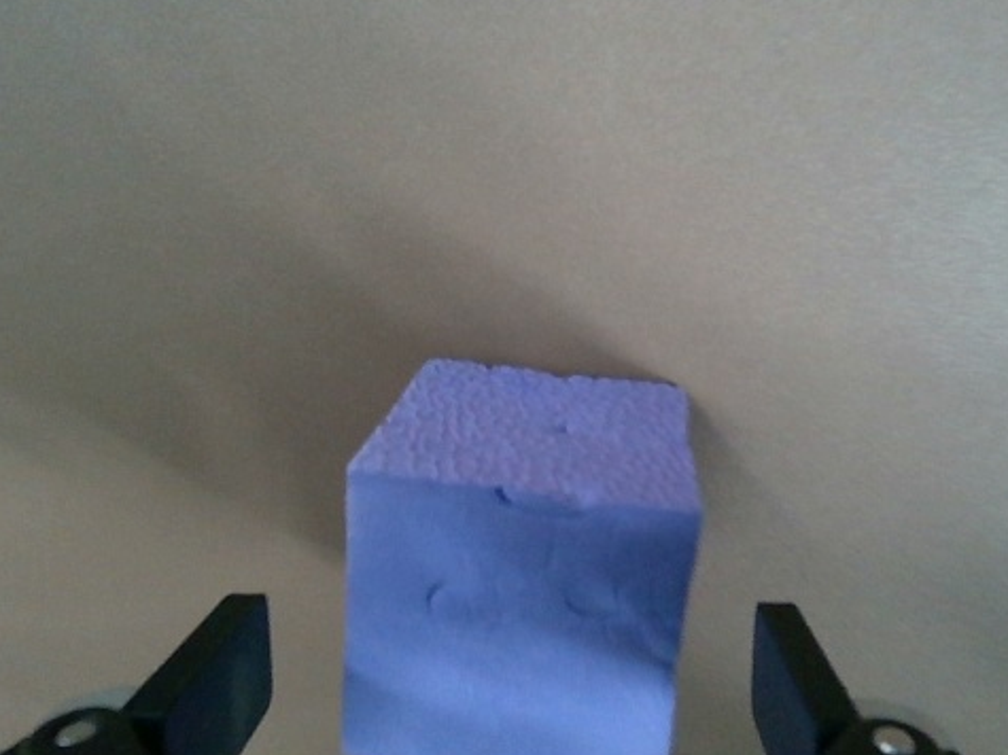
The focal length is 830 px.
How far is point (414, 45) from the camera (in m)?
0.168
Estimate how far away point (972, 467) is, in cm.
18.3
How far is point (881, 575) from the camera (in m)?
0.193
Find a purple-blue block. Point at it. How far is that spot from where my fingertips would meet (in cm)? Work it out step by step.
Where the fingertips would meet: at (513, 644), depth ~ 16.4 cm
Purple-blue block: at (523, 503), depth ~ 12.4 cm
Forward = object depth - fingertip depth = 12.4 - 16.4 = -4.0 cm
Right of the fingertips ~ 0.4 cm
Down from the fingertips ~ -3.7 cm
Total distance = sqrt(forward**2 + right**2 + down**2) = sqrt((-4.0)**2 + 0.4**2 + (-3.7)**2) = 5.5 cm
